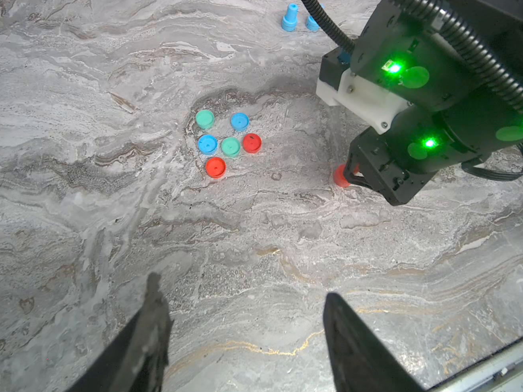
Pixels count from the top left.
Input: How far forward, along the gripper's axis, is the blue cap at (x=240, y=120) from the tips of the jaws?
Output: about 306 millimetres
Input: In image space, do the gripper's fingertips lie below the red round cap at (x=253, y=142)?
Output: yes
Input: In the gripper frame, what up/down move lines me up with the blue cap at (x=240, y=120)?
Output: down 42 millimetres
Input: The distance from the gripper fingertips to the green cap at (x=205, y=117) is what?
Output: about 314 millimetres
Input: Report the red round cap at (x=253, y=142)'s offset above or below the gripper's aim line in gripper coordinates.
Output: down 63 millimetres
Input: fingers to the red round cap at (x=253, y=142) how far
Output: about 288 millimetres
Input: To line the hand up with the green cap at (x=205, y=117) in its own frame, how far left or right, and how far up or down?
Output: left 58 millimetres, down 38 millimetres
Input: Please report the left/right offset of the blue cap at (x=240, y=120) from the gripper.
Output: left 8 millimetres
